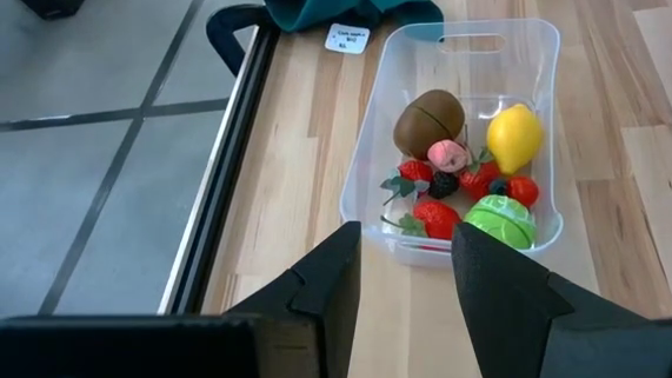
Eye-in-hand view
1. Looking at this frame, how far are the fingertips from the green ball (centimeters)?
15.3
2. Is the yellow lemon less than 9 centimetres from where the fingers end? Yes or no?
No
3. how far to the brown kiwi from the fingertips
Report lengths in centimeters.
21.5
